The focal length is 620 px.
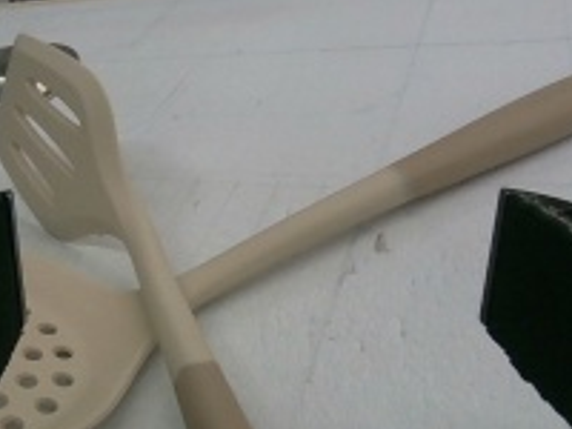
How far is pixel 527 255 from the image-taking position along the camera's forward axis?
3.79 inches

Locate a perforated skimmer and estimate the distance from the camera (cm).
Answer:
(27, 387), 19.1 cm

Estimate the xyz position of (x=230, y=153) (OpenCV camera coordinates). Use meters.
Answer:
(-0.028, -0.030, 0.304)

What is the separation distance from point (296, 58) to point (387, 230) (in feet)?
0.55

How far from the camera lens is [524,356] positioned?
98 millimetres

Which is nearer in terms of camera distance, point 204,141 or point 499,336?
point 499,336

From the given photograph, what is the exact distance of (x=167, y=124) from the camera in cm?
33.7

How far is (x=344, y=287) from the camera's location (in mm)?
224

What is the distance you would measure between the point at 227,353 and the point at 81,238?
0.10 m

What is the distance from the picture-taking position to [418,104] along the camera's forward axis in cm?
31.2

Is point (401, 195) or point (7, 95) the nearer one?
point (401, 195)

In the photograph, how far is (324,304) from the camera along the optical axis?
219mm

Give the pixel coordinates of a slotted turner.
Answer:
(55, 130)

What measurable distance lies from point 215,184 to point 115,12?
0.29 metres

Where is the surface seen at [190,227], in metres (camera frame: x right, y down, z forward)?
(-0.041, 0.005, 0.263)

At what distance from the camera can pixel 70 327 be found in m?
0.22

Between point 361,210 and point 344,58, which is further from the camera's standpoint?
point 344,58

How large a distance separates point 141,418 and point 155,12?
37.5 cm

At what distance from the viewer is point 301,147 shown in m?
0.30
